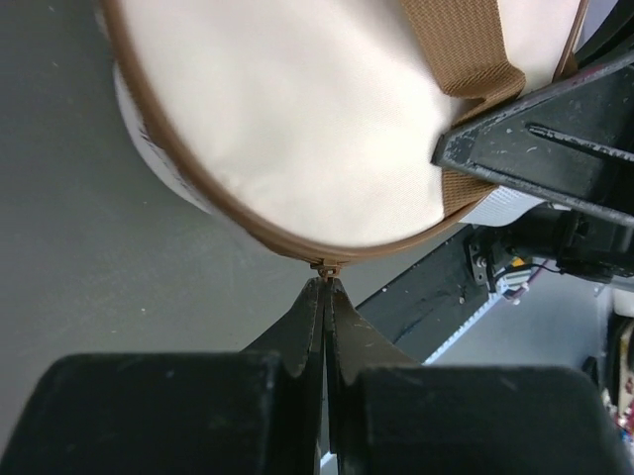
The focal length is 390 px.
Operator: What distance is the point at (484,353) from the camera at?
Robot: Looks like 0.523 metres.
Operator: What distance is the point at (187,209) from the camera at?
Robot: Looks like 0.264 metres.
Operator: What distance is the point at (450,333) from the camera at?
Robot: Looks like 0.464 metres.
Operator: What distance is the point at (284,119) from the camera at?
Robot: Looks like 0.117 metres.
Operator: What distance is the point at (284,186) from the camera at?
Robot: Looks like 0.119 metres.
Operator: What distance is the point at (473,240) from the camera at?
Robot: Looks like 0.455 metres.
